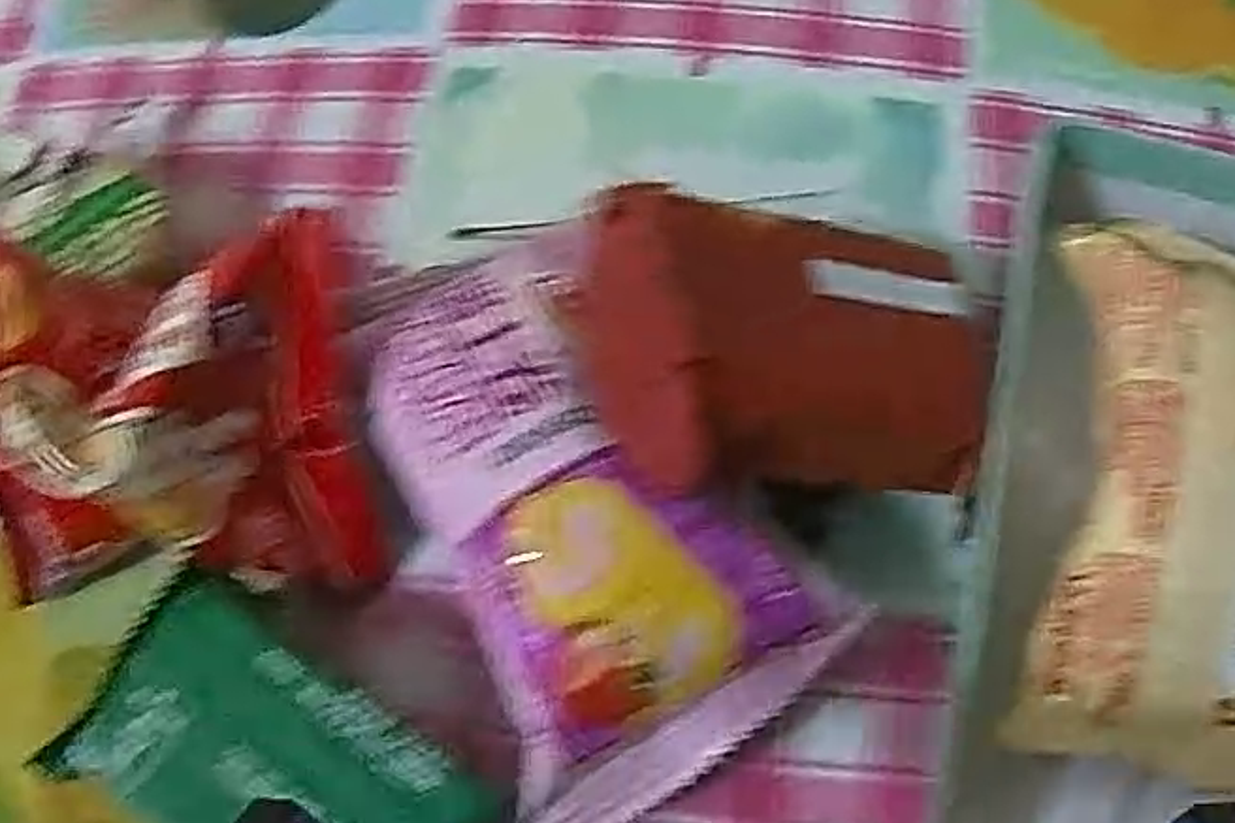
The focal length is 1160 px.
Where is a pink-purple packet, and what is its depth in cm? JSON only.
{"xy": [642, 624], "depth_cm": 17.3}
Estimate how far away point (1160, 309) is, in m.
0.189
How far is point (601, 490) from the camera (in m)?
0.177
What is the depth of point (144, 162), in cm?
21.9
